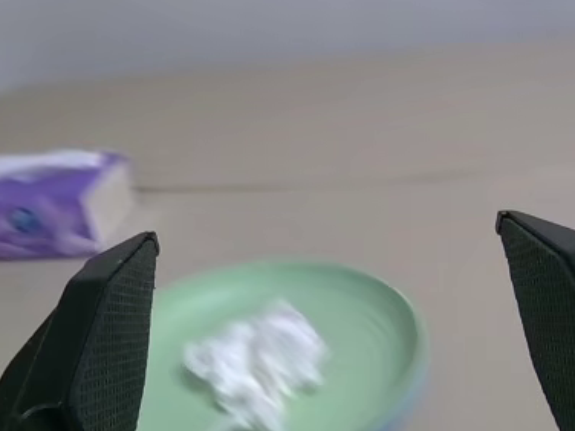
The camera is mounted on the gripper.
1. The spot at (510, 150) and the spot at (471, 303): which of them is farther from the lens?
The spot at (510, 150).
2. The spot at (55, 89) and the spot at (531, 113): which of them is farther from the lens?
The spot at (55, 89).
3. The spot at (445, 31) and the spot at (358, 260): which of them is farther from the lens?
The spot at (445, 31).
4. Are the camera and the spot at (491, 388) separated by more than 70 centimeters?
Nope.
5. what's the real distance the spot at (531, 113) to the spot at (510, 150)
About 13.5 centimeters.
6. How far is it from the spot at (445, 31) over to the spot at (55, 89)?
About 74.3 centimeters.
7. Please compute the straight-line distance between the spot at (358, 260) and the spot at (491, 388).
About 16.6 centimeters.
